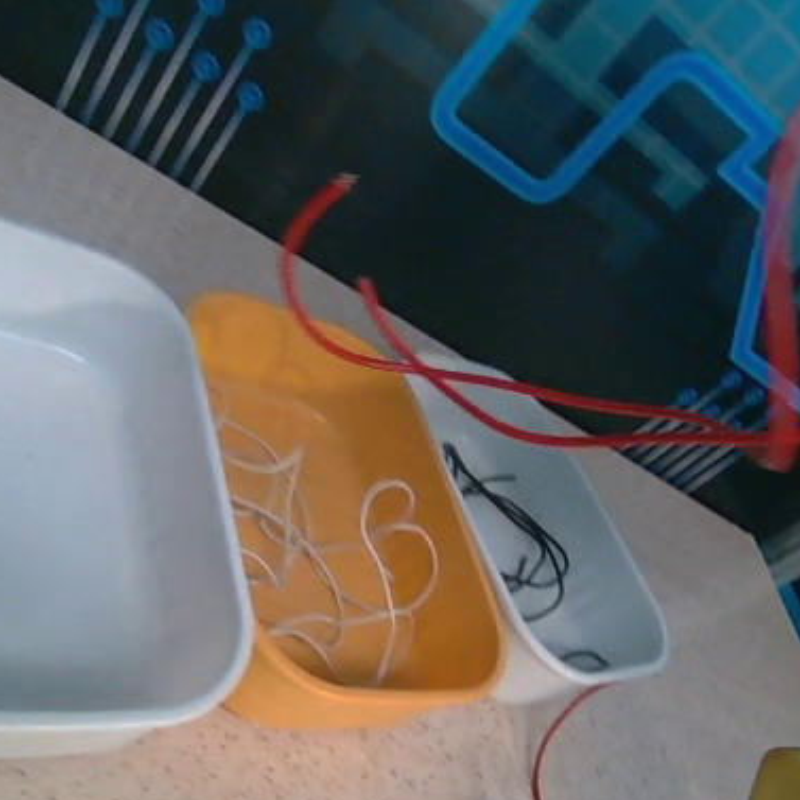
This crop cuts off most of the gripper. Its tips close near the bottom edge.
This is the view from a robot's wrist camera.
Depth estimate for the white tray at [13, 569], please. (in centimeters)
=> 35.4
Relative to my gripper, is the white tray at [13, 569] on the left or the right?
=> left
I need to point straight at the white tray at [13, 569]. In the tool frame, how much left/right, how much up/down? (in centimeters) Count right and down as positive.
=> -14.0, 11.9
